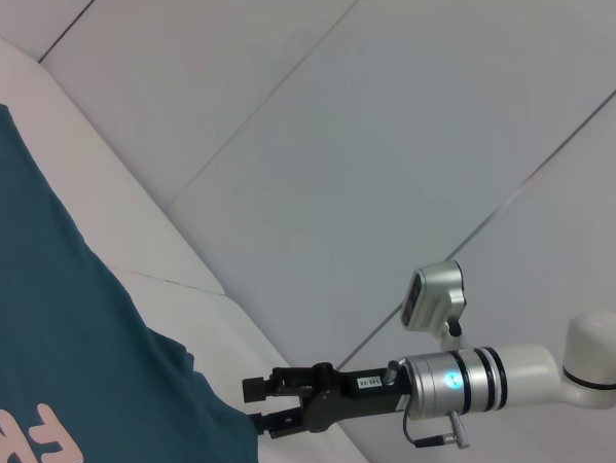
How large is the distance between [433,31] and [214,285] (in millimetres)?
481

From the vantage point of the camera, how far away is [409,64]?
0.911 meters

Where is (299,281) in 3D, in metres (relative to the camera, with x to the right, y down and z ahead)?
(-0.012, 0.073, 0.906)

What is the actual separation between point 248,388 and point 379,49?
559 mm

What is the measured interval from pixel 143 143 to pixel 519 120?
0.582 meters

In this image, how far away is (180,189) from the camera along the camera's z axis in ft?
3.267

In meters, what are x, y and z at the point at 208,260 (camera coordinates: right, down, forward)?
(-0.152, 0.045, 0.955)

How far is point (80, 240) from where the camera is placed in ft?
2.055

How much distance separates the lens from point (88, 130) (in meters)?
1.028

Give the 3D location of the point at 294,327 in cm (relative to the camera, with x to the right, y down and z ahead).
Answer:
(-1.9, 13.8, 89.6)

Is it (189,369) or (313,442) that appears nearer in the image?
(189,369)

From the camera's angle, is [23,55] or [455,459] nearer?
[455,459]

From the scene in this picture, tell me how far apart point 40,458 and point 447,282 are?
403 mm

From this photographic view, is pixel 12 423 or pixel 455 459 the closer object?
pixel 12 423

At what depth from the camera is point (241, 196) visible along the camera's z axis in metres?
0.961

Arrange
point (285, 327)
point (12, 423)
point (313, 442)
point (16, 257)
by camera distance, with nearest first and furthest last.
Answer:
1. point (12, 423)
2. point (16, 257)
3. point (313, 442)
4. point (285, 327)

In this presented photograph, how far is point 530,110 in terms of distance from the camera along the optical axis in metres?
0.844

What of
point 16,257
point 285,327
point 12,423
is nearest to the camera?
point 12,423

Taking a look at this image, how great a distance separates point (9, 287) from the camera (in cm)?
46.7

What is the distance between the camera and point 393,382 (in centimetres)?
57.8

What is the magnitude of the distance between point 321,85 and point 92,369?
60.9cm

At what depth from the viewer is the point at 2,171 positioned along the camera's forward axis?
617 mm

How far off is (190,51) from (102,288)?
562mm
